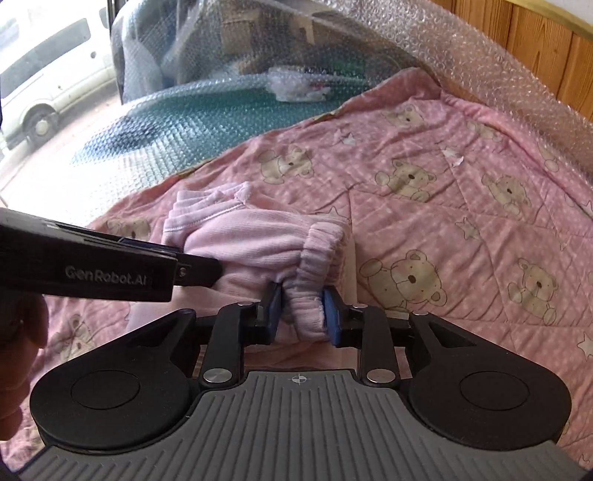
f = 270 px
Does the spot at pixel (x=330, y=121) lie beyond 60 centimetres of the camera? -> No.
What distance separates the spot at pixel (x=390, y=7) from the spot at pixel (x=102, y=271)? Answer in cm. Digits only. -> 37.8
how far away is the spot at pixel (x=486, y=166) from the spot at pixel (x=330, y=121)
Answer in cm. Digits only. -> 21.1
Next: the spot at pixel (x=390, y=7) or the spot at pixel (x=102, y=271), which is closer to the camera? -> spot at pixel (x=102, y=271)
Please report the distance between the lens and the spot at pixel (x=486, y=166). Answer in cm. Digits only. -> 27.7
nearer the camera? the spot at pixel (x=417, y=392) or the spot at pixel (x=83, y=93) -> spot at pixel (x=417, y=392)
For the log: distance between the spot at pixel (x=417, y=392) and the spot at pixel (x=439, y=219)? Answer in cm. Digits only. -> 21.8
Quick one: depth of the spot at pixel (x=439, y=219)? Answer in cm. Digits only. -> 23.6
